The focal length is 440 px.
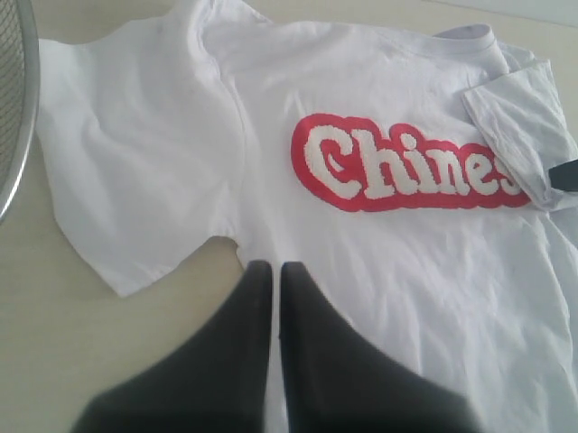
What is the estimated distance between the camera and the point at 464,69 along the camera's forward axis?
46.5 cm

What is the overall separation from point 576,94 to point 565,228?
0.242 metres

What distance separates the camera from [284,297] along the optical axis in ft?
0.305

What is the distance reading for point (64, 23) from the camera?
0.321m

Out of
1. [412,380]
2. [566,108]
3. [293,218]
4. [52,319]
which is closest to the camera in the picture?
[412,380]

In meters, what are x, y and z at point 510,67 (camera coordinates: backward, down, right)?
(-0.510, -0.146, 0.254)

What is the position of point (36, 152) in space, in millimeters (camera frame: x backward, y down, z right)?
(-281, -27, -156)

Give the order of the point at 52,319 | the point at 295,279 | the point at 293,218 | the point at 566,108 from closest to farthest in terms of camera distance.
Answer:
the point at 295,279 → the point at 52,319 → the point at 293,218 → the point at 566,108

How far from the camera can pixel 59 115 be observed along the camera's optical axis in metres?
0.281

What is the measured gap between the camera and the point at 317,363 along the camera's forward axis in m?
0.066

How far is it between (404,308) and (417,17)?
1.100 feet

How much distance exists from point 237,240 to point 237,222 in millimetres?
12

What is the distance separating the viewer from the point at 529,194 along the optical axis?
17.37 inches

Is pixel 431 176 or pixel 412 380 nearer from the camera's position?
pixel 412 380

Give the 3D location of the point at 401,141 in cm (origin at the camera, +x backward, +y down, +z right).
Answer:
(-40.5, -4.9, 10.4)

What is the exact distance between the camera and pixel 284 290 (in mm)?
96

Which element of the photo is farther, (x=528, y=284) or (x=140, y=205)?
(x=528, y=284)

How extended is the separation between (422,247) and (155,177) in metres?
0.219

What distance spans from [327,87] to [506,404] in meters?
0.287

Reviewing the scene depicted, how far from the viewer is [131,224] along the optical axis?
274 mm

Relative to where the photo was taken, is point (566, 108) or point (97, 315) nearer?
point (97, 315)

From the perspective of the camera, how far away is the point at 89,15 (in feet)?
1.089

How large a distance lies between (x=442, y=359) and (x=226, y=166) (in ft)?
0.705
